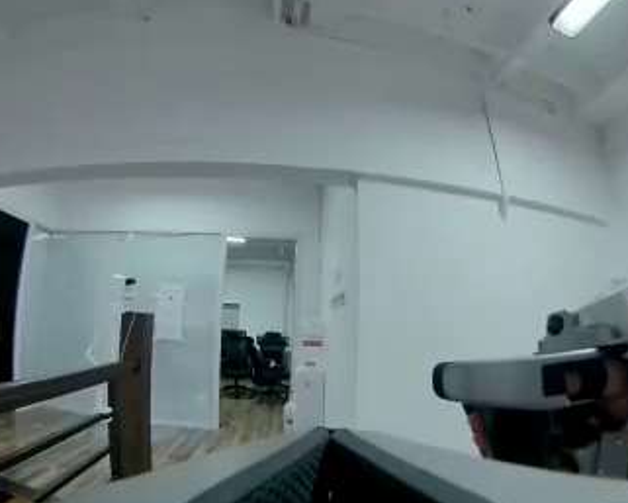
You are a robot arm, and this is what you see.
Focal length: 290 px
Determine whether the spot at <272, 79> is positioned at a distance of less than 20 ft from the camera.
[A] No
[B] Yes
B
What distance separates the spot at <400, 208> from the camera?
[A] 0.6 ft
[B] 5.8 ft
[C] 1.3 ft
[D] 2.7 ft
B
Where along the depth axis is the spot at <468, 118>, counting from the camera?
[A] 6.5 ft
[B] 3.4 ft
A
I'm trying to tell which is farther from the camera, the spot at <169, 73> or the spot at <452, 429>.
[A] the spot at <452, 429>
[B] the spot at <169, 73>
B
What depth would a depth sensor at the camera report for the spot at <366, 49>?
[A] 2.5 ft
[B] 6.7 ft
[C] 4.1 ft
B
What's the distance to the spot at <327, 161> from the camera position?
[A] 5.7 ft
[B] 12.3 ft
A
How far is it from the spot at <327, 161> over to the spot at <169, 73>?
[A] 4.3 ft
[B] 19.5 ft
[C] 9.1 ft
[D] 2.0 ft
A
